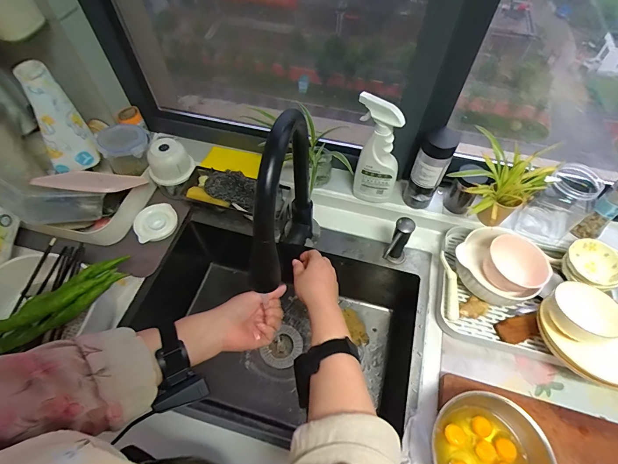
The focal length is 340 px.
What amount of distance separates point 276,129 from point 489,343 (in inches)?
22.10

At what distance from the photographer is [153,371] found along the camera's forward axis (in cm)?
40.2

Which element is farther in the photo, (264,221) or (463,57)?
(463,57)

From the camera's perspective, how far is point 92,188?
25.76 inches

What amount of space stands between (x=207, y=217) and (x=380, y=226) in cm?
40.7

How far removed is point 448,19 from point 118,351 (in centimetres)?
65.3

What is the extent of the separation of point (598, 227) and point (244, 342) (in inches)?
29.68

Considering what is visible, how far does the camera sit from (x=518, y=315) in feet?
2.20

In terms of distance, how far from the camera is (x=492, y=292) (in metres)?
0.64

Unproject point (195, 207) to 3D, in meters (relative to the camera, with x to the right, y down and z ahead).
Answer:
(-0.263, -0.056, 0.789)

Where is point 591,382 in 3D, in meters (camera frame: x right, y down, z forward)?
(0.512, 0.273, 0.615)

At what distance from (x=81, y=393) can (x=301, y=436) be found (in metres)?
0.24

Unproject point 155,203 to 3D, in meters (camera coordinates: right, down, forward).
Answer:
(-0.368, -0.069, 0.814)

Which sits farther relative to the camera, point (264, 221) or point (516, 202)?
point (516, 202)

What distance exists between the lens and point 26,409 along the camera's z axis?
0.32 meters

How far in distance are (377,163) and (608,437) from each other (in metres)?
0.60

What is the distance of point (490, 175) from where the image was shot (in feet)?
2.20

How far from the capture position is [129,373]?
15.18 inches

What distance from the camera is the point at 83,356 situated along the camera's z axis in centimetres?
37.1

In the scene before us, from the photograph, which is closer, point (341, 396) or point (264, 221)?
point (341, 396)

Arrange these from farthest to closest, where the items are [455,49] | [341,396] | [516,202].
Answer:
[516,202], [455,49], [341,396]

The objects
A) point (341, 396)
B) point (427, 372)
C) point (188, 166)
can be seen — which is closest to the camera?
point (341, 396)

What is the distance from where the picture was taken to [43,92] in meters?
0.62
